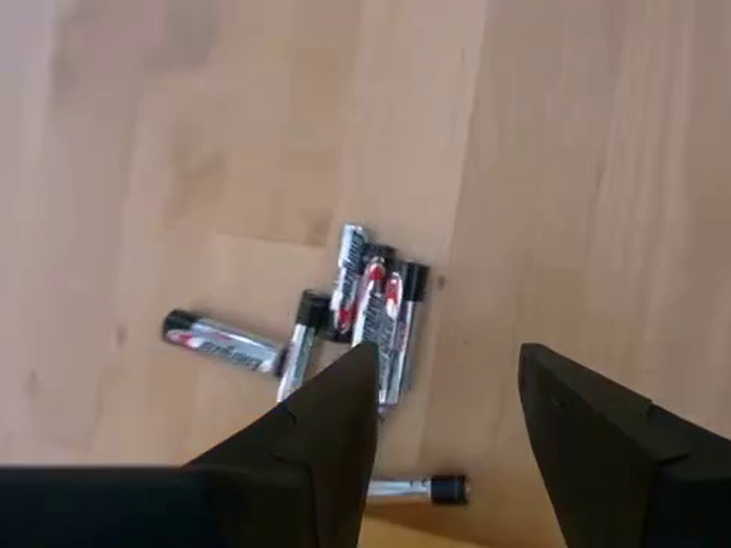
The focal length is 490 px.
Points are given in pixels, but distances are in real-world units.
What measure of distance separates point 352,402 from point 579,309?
115mm

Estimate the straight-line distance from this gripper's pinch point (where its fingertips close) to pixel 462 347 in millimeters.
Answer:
70

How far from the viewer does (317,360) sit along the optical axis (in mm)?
193

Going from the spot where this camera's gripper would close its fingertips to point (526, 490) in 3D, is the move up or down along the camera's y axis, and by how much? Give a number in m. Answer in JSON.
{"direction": "down", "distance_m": 0.056}

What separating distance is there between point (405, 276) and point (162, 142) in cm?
12.3

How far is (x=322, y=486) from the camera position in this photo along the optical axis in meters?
0.061

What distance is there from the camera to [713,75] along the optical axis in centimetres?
15.1

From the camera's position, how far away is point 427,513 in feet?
0.584

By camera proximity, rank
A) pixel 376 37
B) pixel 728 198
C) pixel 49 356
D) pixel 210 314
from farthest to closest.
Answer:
pixel 49 356
pixel 210 314
pixel 376 37
pixel 728 198

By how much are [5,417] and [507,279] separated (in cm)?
23.7

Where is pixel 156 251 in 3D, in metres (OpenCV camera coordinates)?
(-0.088, -0.009, 0.218)

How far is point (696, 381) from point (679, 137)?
0.266ft

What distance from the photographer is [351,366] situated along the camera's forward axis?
0.091 m

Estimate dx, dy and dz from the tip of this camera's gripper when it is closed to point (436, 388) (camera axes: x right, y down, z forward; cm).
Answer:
(0.5, 2.2, 7.1)

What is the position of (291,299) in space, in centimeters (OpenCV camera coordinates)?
(-2.8, 1.0, 19.7)

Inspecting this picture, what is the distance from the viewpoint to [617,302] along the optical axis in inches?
6.26

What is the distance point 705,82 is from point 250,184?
169 millimetres

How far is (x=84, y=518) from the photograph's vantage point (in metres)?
0.036

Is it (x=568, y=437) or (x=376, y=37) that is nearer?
(x=568, y=437)

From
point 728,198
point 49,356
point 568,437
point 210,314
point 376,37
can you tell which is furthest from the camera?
point 49,356

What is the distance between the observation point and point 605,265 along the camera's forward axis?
160mm

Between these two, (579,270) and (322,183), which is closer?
(579,270)

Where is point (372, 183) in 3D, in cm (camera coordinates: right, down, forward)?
(0.3, -3.4, 18.8)

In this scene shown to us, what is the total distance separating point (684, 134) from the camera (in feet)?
0.502

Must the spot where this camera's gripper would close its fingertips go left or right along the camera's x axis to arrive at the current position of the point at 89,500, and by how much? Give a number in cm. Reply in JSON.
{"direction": "left", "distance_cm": 4.0}

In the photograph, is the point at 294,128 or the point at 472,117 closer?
the point at 472,117
